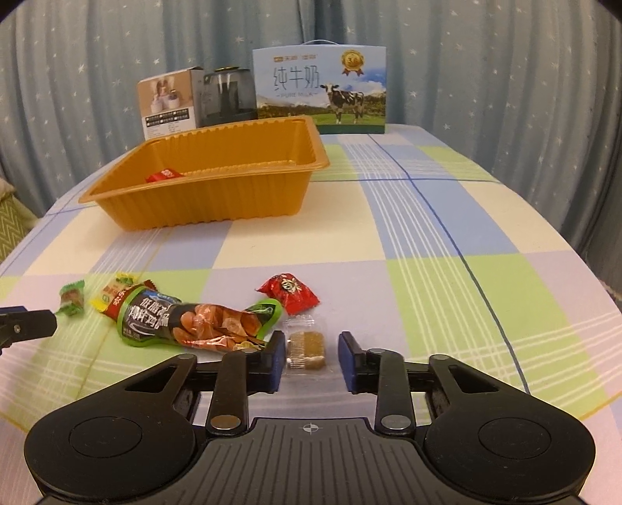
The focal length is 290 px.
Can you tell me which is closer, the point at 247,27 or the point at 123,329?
the point at 123,329

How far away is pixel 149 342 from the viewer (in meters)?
0.173

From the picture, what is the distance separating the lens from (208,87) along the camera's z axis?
496 mm

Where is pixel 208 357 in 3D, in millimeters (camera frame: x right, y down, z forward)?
(-64, 56, 169)

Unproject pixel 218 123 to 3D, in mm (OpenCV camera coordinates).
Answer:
(-195, -309, 543)

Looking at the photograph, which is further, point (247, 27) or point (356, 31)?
point (247, 27)

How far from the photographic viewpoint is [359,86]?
1.700ft

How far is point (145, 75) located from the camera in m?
0.628

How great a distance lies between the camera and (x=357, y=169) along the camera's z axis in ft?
1.327

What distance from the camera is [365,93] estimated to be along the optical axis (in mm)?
526

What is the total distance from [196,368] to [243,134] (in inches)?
15.62

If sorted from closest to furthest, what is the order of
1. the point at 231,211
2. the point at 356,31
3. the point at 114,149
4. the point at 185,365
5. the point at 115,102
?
the point at 185,365, the point at 231,211, the point at 356,31, the point at 115,102, the point at 114,149

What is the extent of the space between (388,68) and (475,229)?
632mm

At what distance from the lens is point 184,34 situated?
1.854 feet

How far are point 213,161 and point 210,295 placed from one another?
0.932ft

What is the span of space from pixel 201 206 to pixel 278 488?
283 millimetres

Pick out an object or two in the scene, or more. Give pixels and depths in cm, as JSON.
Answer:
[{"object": "table", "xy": [447, 233], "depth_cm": 27.0}, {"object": "tray", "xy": [218, 202], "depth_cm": 27.8}]

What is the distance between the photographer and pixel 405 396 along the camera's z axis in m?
0.067
